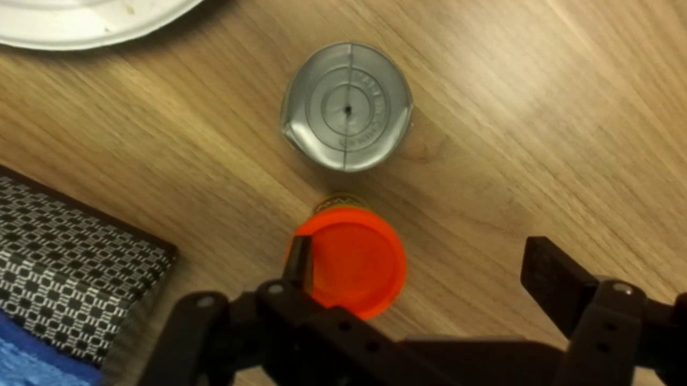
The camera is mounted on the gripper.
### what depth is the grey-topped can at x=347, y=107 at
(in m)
Around 0.138 m

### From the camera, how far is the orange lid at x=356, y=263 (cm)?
Around 16.5 cm

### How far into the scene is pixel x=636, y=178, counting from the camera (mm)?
Around 215 mm

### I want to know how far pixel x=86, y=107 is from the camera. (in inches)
Around 7.7 in

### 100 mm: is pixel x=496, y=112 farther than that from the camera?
Yes

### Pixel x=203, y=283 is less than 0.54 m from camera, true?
Yes

